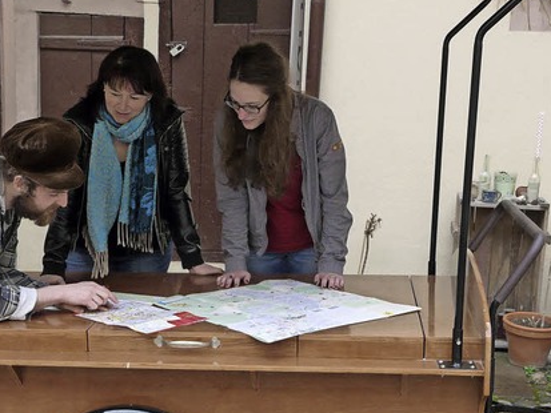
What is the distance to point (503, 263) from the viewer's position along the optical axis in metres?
4.97

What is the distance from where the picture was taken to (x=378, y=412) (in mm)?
2273

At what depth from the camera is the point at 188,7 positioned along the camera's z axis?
5022 millimetres

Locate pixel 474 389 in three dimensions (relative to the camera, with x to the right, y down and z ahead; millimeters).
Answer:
(541, 500, 2244)

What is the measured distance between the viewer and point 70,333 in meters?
2.25

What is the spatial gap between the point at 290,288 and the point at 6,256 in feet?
3.13

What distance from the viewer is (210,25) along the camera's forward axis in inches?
199

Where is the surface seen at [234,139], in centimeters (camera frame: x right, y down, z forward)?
(-15, -25, 298)

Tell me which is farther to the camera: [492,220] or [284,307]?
[492,220]

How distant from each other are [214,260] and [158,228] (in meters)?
2.16

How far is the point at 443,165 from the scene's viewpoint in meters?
5.06

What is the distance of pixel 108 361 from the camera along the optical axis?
2197 millimetres

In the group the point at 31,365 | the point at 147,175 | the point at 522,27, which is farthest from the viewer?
the point at 522,27

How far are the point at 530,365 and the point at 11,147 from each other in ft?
11.5

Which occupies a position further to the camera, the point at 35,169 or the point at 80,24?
the point at 80,24

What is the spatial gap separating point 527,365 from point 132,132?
292cm

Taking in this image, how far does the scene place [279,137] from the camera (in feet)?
9.51

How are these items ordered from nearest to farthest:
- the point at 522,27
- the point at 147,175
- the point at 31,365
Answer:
the point at 31,365
the point at 147,175
the point at 522,27

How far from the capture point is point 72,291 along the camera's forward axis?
2.41 m

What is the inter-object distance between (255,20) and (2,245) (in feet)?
9.90

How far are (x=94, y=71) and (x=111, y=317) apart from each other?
3045 millimetres

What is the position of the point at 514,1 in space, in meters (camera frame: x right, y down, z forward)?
(0.60, -0.52, 2.12)

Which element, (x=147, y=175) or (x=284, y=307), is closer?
(x=284, y=307)
